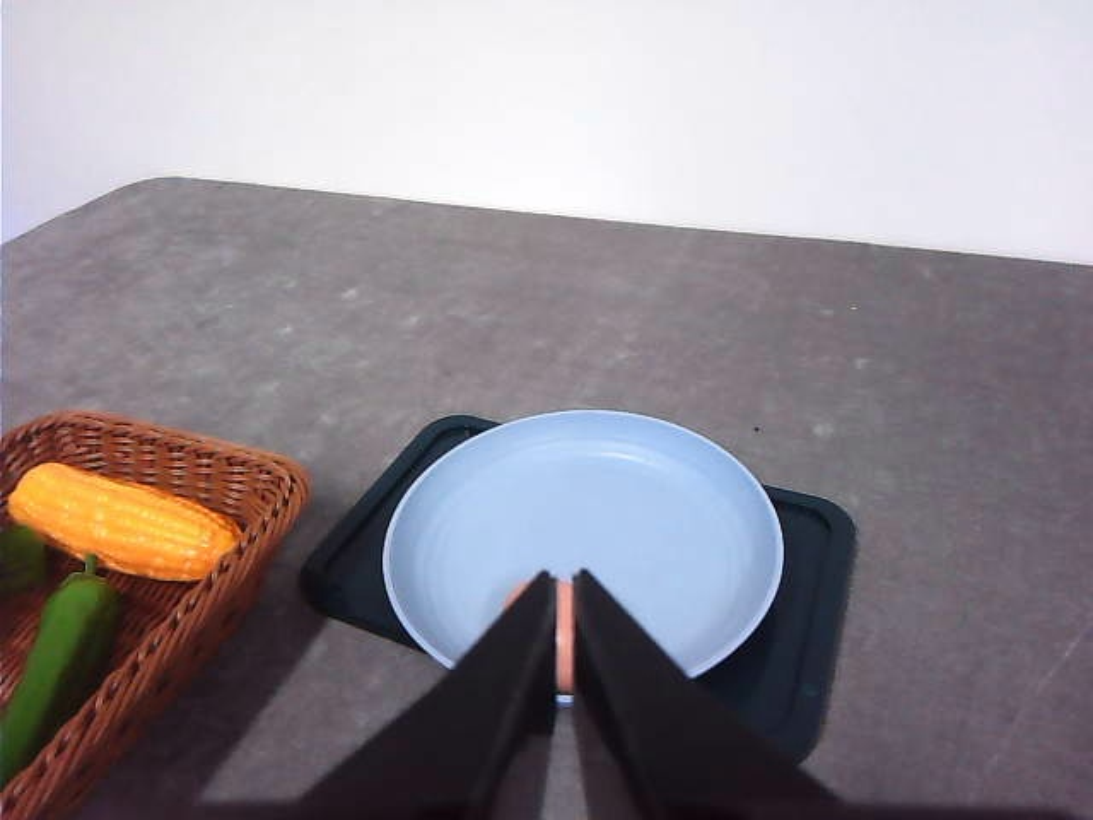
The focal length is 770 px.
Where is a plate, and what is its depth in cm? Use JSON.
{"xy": [624, 496], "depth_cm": 44.0}
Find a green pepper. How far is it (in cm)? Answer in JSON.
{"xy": [21, 545], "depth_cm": 39.5}
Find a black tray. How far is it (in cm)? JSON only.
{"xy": [772, 682], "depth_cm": 34.8}
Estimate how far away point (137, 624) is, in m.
0.39
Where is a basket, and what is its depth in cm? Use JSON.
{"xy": [176, 622], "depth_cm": 32.5}
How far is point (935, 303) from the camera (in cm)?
60.9
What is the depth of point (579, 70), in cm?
70.5
